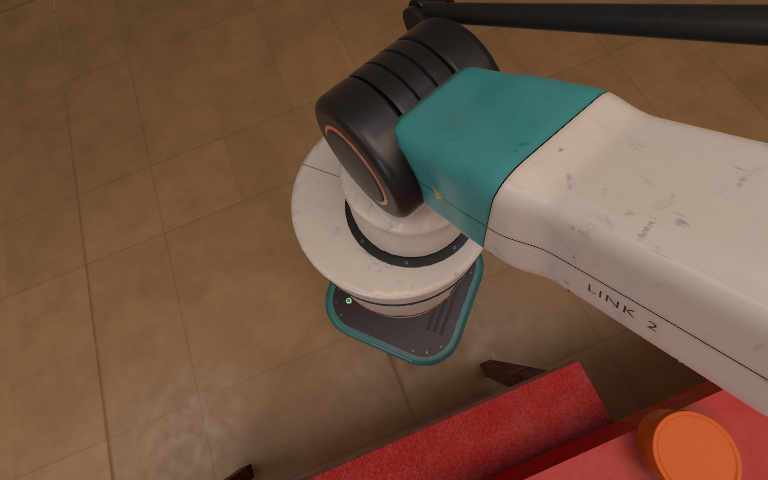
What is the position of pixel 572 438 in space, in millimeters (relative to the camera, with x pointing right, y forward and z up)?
(305, 551, -321)

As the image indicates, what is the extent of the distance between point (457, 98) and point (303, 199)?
31.3 centimetres

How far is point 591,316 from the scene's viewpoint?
1.237 m

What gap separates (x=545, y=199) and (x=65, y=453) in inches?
72.78

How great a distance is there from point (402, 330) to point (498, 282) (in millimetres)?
454

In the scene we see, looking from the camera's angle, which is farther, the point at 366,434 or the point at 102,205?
the point at 102,205

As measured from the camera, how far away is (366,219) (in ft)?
1.177

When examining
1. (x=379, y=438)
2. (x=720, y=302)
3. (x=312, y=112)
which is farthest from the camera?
(x=312, y=112)

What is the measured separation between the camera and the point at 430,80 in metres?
0.244

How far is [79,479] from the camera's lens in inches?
48.22

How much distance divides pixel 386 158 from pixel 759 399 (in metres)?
0.214

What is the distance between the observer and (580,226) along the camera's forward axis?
0.146 metres

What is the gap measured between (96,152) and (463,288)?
1.832 m

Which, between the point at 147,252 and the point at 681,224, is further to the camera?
the point at 147,252

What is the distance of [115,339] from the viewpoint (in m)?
1.366

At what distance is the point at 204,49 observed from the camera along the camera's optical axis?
178.4 cm

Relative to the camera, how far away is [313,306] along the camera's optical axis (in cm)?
133.6

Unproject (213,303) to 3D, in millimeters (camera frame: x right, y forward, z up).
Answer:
(-689, 1375, -257)

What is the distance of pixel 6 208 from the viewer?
1.597 metres

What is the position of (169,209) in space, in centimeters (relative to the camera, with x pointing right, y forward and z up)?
(-95.9, 152.0, 13.6)

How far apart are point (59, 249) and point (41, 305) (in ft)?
0.805

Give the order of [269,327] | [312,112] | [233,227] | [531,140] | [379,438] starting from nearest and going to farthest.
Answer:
[531,140] → [379,438] → [269,327] → [233,227] → [312,112]

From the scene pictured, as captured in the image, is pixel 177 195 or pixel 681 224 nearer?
pixel 681 224
